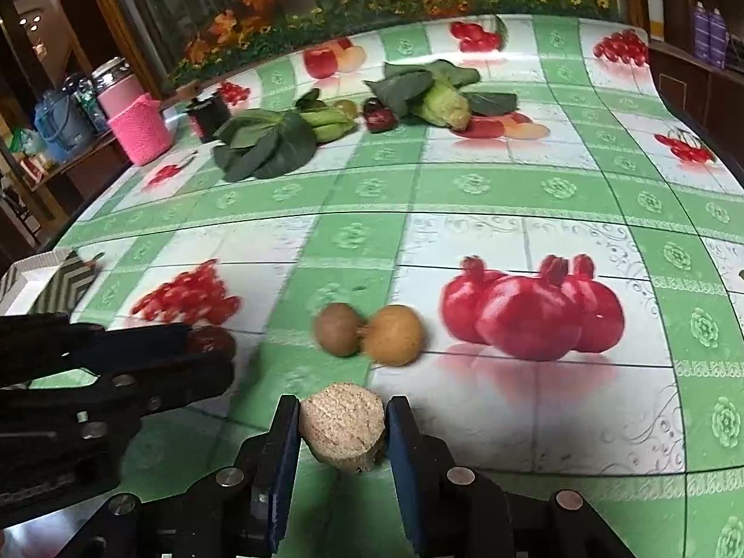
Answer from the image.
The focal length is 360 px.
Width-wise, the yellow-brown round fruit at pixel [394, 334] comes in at 2.4 centimetres.
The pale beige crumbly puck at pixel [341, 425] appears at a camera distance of 11.1 centimetres.
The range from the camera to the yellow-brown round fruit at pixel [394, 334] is 13.4 centimetres.
